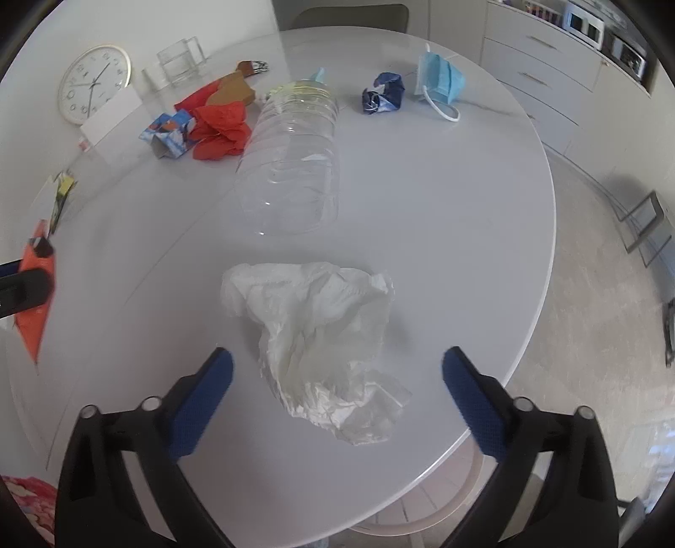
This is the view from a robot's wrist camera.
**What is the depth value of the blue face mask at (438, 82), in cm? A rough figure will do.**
20 centimetres.

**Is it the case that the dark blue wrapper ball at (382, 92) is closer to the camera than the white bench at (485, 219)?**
No.

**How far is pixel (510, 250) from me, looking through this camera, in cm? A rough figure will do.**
15 centimetres.

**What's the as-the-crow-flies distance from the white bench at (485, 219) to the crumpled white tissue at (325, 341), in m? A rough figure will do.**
0.14 metres.

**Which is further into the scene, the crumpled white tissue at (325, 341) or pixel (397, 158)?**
Pixel (397, 158).

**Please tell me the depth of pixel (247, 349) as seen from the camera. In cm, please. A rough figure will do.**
14 centimetres.

